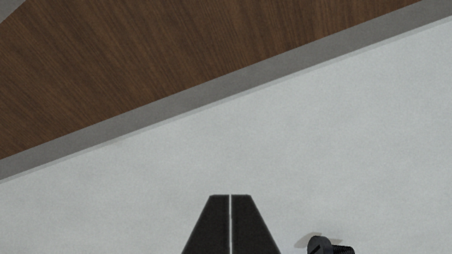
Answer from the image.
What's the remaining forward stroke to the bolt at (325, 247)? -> 8cm
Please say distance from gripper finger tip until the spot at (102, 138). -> 12cm
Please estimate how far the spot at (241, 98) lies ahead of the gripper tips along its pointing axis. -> 8cm
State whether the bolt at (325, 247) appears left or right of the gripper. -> right
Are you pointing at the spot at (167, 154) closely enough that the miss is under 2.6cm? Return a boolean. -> false
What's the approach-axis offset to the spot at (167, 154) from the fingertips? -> 8cm
